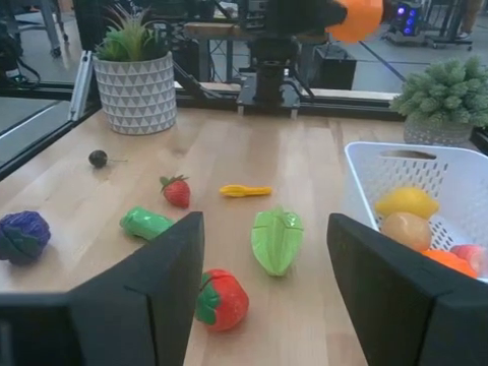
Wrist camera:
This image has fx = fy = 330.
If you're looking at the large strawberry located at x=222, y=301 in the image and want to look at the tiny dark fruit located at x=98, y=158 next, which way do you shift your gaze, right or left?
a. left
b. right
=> a
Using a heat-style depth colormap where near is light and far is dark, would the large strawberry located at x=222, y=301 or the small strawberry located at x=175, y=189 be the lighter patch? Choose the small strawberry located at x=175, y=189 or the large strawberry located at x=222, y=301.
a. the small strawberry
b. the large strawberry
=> b
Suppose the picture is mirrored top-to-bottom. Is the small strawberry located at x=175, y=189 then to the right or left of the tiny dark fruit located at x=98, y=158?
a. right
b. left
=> a
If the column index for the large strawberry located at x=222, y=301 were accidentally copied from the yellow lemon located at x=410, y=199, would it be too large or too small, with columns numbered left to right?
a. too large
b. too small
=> a
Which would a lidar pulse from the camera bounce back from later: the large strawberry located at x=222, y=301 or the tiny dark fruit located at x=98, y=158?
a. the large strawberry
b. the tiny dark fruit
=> b
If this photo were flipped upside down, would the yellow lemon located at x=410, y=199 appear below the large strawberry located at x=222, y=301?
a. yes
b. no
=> a
